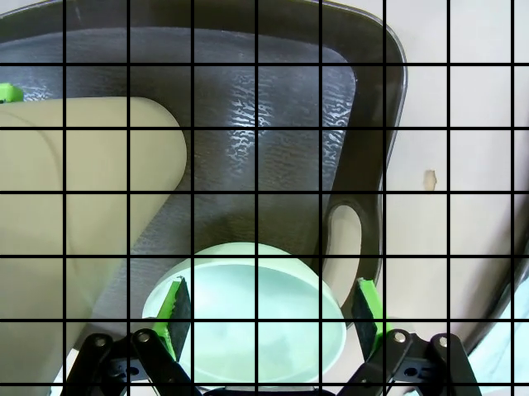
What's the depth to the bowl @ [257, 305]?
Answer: Looks like 17.9 centimeters.
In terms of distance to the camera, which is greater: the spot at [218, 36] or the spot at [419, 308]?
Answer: Probably the spot at [419, 308].
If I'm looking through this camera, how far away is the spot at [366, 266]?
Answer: About 15.7 centimeters.
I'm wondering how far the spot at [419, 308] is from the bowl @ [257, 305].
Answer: About 13.2 centimeters, straight-line.
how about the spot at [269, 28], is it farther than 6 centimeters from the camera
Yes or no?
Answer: yes
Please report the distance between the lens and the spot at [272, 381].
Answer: The depth is 17.0 centimeters.
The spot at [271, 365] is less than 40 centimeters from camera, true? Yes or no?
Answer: yes
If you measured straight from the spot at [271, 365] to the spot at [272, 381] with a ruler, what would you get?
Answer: Roughly 1.1 centimeters in a straight line.
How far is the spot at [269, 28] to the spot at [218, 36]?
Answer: Looks like 2.9 centimeters.
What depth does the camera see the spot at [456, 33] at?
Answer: That's 13.3 centimeters.
